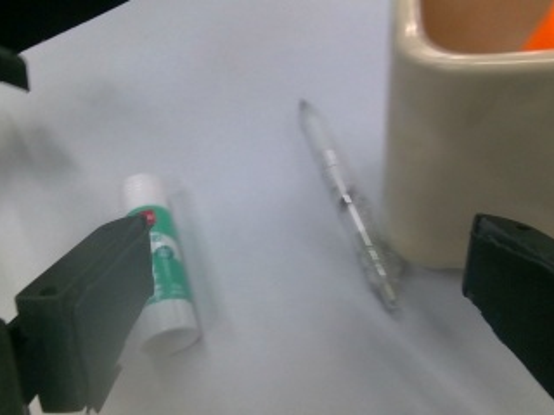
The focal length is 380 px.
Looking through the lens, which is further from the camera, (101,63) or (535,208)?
(101,63)

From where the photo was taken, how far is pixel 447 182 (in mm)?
115

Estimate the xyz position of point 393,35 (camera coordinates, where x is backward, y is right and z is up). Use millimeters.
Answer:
(-101, 31, 46)

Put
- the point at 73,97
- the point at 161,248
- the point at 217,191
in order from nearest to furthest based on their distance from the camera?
the point at 161,248
the point at 217,191
the point at 73,97

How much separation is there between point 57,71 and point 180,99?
0.160 metres

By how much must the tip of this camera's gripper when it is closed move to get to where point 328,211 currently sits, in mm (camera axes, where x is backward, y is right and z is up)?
(-87, 19, 4)

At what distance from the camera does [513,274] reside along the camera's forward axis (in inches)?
3.05

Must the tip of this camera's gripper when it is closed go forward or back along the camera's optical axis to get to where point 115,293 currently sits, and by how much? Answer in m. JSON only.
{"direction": "back", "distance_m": 0.038}

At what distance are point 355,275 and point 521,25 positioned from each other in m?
0.120

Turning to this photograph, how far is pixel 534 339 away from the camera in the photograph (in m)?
0.073

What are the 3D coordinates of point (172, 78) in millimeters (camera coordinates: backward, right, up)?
(-306, -86, 106)

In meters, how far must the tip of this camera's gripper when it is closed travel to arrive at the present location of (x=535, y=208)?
0.072

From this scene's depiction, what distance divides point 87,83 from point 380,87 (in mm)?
251

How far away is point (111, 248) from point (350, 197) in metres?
0.140

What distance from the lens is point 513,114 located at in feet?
0.298

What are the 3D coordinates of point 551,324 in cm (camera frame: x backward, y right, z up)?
(-6.9, 5.0, -2.1)

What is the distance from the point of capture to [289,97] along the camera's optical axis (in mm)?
261

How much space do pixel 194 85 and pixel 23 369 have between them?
0.865ft

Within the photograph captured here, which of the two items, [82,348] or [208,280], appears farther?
[208,280]

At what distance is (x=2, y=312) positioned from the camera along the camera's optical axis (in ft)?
0.669

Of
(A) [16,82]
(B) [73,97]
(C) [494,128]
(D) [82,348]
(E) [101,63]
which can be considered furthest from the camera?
(E) [101,63]

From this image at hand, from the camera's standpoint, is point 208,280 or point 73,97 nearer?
point 208,280

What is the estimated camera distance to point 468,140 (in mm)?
100

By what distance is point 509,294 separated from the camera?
0.258 ft

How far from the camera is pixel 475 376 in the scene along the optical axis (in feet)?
0.468

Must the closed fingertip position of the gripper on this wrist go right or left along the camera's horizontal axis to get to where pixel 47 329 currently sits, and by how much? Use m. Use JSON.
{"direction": "left", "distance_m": 0.045}

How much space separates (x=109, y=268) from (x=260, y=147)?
17.4cm
